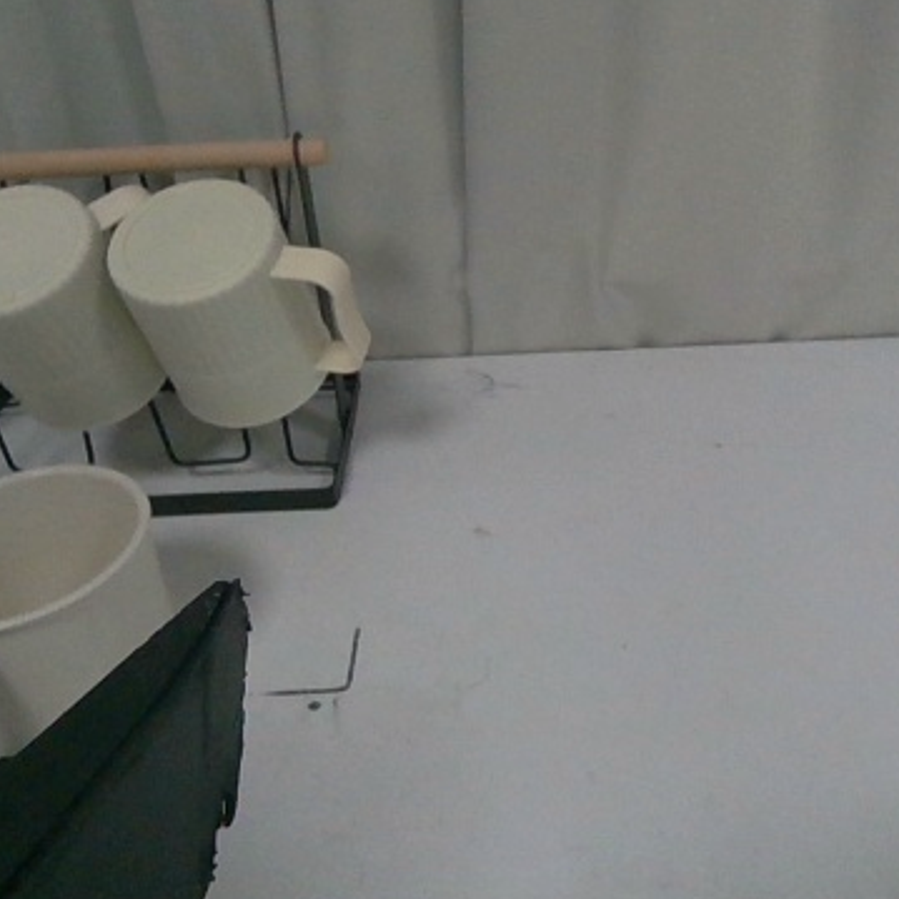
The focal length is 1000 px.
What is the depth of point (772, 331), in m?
0.663
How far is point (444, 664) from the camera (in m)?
0.433
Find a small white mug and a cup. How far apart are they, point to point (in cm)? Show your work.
Small white mug: at (36, 569), depth ≈ 41.9 cm
Cup: at (209, 274), depth ≈ 42.4 cm
Difference in the image plane ≈ 14.4 cm
Depth difference = 42.4 - 41.9 = 0.5 cm
Total distance = √(difference in the image plane² + depth difference²) = √(14.4² + 0.5²) = 14.4 cm
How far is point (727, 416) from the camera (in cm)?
59.6
